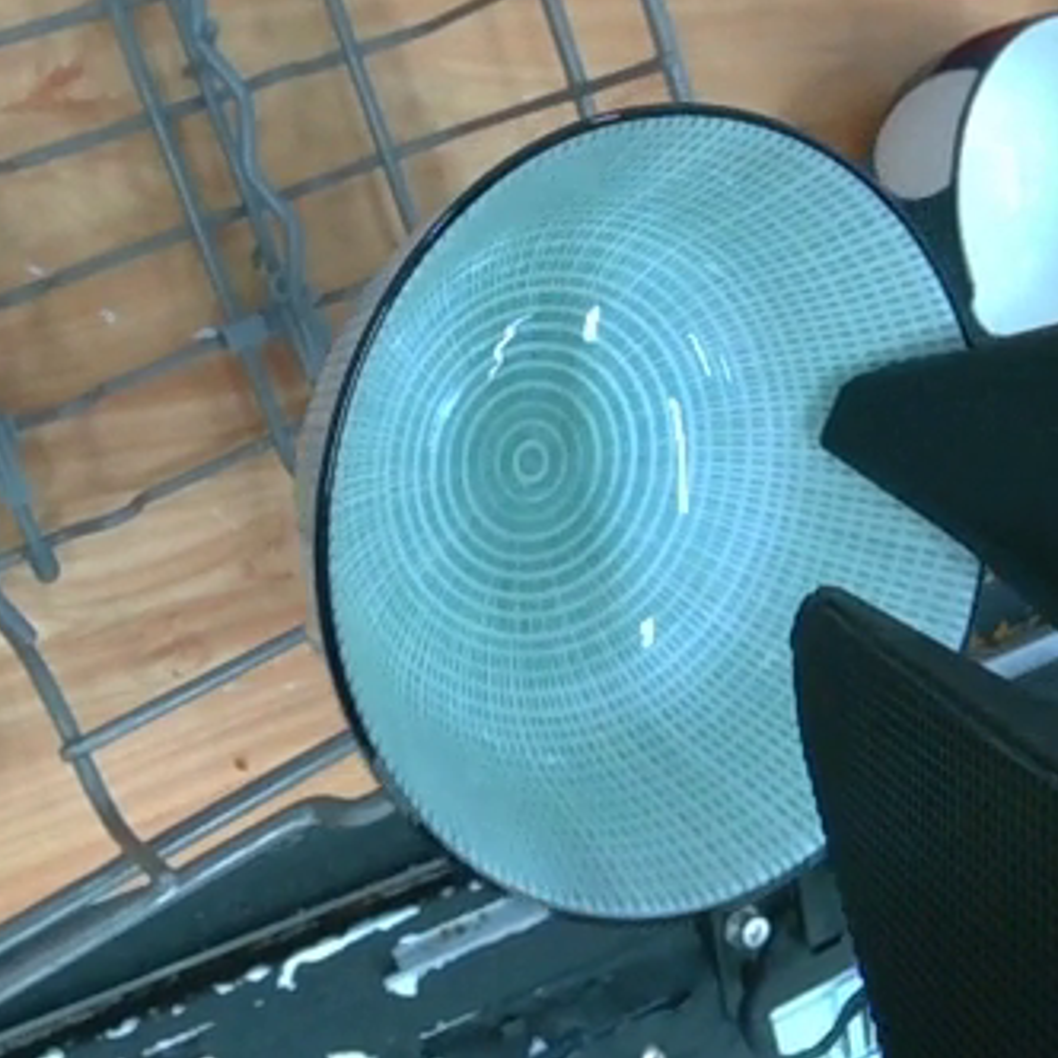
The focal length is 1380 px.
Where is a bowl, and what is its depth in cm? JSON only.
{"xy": [587, 508], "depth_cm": 22.8}
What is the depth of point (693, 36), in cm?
42.8
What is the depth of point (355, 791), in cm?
38.6
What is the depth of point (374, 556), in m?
0.201
